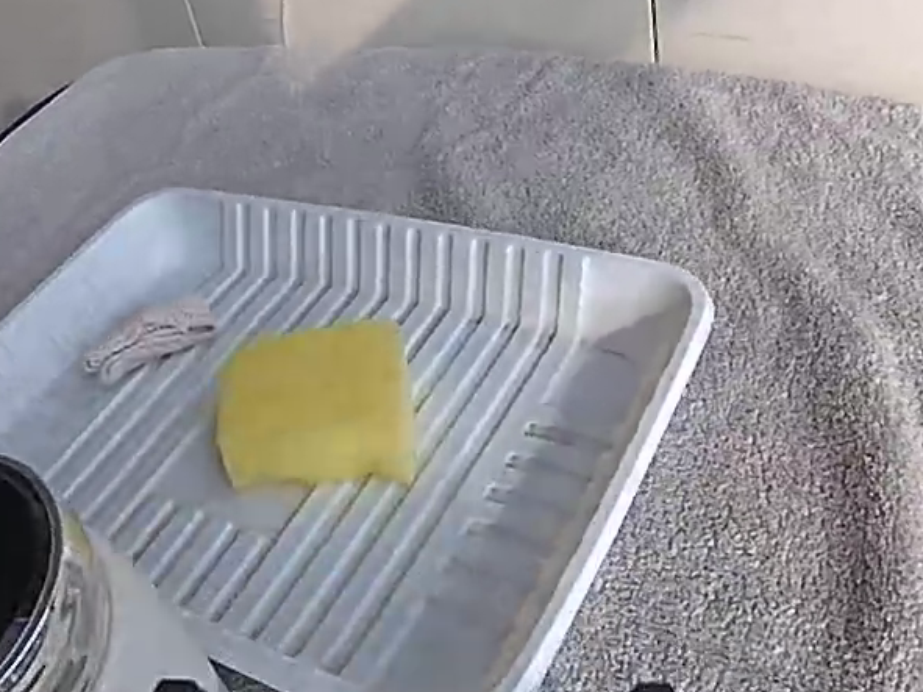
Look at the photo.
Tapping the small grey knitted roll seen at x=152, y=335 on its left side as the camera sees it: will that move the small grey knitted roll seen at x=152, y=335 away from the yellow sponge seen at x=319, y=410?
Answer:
no
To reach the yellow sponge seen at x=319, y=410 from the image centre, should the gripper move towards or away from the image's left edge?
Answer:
towards
